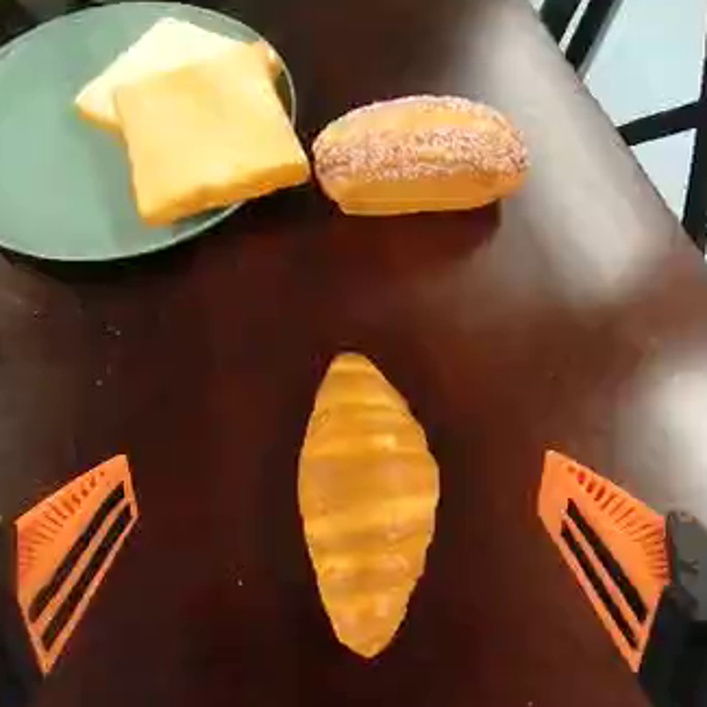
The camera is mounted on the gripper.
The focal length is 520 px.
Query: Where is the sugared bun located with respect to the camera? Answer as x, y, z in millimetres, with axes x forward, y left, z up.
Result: (305, -48, 120)
